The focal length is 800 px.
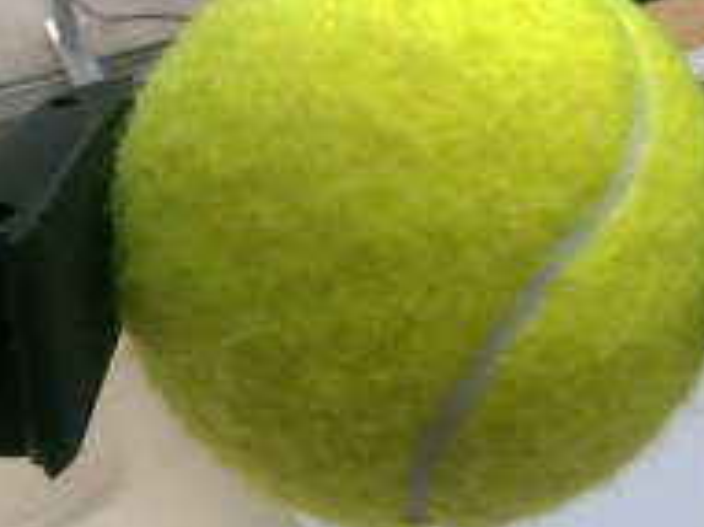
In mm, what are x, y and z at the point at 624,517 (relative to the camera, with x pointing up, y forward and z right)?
(-98, 318, 106)

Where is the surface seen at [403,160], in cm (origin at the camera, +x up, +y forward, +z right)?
(0.9, 7.1, 0.5)

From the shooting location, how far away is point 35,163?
0.085m

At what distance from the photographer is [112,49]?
1887 mm

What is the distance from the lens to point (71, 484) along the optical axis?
1.012 ft

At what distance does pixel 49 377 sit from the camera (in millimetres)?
82

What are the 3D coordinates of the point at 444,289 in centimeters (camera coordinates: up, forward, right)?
(-0.2, 7.3, 0.8)

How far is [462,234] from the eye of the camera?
0.235 ft

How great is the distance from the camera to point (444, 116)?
0.071 m

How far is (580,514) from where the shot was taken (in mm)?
317

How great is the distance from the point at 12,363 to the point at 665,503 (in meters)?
0.302

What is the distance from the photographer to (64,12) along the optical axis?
173.1 cm

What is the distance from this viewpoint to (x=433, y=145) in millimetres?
71
